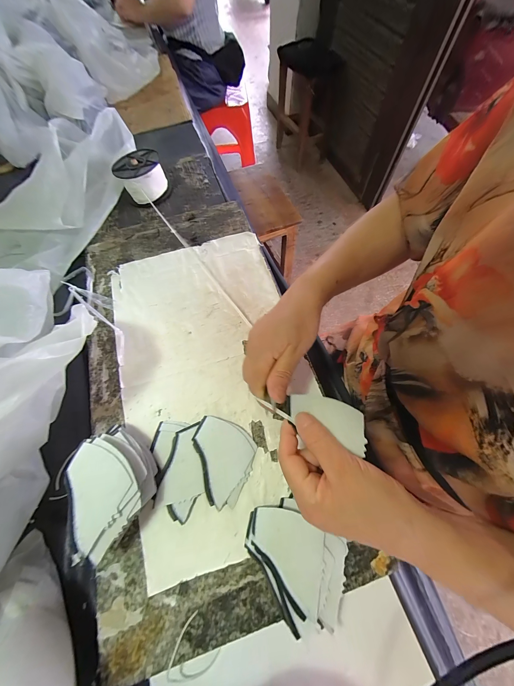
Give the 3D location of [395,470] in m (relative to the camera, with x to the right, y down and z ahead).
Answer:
(0.193, 0.179, 0.348)

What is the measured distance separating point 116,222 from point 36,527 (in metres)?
0.492

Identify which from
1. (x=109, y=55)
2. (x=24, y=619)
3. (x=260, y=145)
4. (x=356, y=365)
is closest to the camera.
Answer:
(x=24, y=619)

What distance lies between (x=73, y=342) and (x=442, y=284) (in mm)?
355

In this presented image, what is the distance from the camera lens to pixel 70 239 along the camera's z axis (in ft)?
1.453

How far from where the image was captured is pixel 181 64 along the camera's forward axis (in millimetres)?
1021

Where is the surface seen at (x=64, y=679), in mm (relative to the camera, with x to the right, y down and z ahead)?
(-160, 277, 205)

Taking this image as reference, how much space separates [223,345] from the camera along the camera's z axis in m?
0.360

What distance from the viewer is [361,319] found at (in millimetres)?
489

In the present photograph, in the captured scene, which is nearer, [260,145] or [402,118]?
[402,118]

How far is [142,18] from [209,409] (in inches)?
54.93

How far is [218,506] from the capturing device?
274mm

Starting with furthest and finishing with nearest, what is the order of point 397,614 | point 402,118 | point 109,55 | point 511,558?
point 402,118, point 109,55, point 397,614, point 511,558

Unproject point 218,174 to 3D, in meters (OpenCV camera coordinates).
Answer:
(-0.089, -0.385, 0.570)

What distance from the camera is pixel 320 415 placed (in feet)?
0.817

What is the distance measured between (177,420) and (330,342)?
31.2 cm

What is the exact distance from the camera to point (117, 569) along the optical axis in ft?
0.840

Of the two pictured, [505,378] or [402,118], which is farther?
[402,118]

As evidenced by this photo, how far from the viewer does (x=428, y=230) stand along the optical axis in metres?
0.274

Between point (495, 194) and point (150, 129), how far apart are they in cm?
81.2

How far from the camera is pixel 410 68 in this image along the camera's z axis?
113.2cm

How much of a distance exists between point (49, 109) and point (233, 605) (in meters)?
0.991
